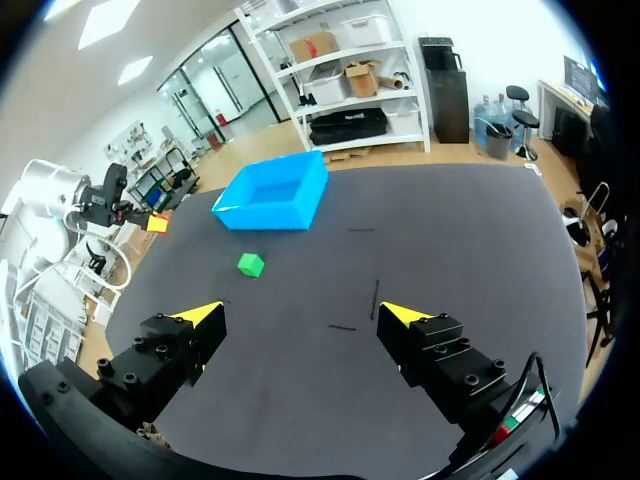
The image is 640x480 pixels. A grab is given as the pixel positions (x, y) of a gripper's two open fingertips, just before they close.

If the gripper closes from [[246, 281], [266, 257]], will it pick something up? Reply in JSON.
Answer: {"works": true}

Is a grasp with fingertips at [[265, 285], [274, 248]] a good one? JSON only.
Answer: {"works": false, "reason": "misses"}

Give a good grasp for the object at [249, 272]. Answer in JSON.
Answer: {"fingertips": [[249, 286], [258, 251]]}

